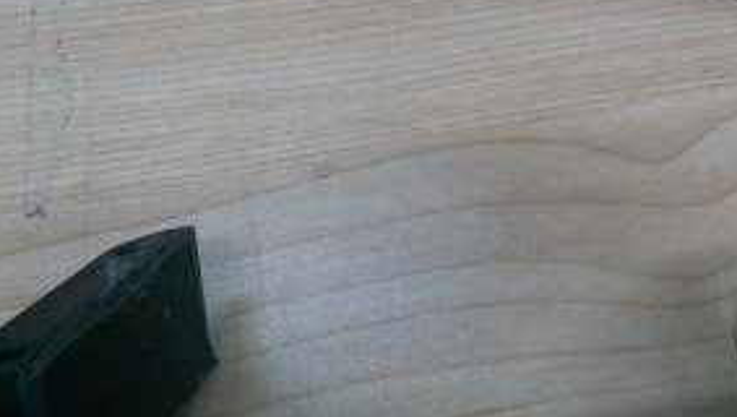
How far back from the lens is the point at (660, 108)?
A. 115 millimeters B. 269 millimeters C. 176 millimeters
A.
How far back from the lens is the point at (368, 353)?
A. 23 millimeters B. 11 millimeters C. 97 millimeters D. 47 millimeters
C.
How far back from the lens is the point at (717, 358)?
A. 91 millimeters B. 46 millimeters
A.
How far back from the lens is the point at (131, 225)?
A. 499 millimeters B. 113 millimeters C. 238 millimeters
B.
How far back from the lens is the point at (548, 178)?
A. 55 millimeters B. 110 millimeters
B.
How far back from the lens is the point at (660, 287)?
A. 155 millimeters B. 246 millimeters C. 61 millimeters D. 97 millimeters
D.
